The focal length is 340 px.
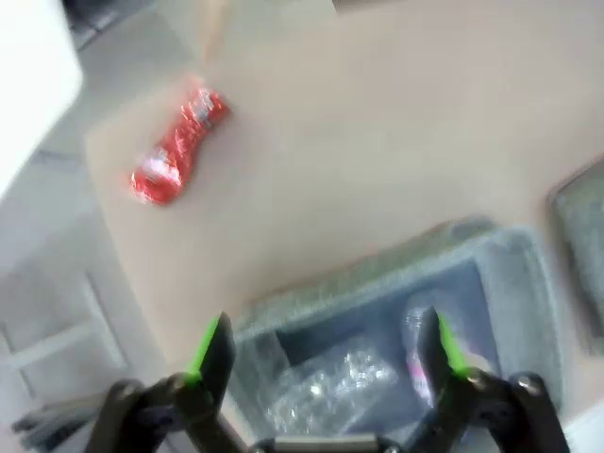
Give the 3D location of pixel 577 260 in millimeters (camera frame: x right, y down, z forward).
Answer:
(265, 29, 259)

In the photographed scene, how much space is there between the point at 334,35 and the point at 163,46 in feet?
4.19

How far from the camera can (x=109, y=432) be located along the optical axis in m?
0.07

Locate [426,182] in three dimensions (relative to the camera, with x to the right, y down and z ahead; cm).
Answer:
(11.5, -4.6, 31.1)

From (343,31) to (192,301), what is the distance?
0.32 metres

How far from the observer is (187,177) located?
1.103ft

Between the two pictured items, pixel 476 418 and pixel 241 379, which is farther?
pixel 241 379

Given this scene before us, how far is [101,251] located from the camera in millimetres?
1311

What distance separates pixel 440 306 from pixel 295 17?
0.33 metres

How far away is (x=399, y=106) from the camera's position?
0.31 meters

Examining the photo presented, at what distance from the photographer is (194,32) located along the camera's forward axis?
1225mm

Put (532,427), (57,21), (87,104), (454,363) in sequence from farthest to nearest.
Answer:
(87,104) > (57,21) > (454,363) > (532,427)

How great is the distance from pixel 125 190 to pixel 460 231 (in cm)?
34.8

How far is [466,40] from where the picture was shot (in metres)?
0.30

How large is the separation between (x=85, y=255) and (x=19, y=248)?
0.56m

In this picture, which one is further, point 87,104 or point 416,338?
point 87,104

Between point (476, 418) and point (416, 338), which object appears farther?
point (416, 338)

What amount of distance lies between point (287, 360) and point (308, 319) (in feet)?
0.16

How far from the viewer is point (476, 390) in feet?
0.28

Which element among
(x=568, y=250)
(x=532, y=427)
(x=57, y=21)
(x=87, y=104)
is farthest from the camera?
(x=87, y=104)

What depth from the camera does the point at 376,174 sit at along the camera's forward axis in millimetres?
316

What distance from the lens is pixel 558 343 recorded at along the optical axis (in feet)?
0.75

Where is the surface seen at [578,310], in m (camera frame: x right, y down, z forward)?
(0.315, 0.091, 0.296)
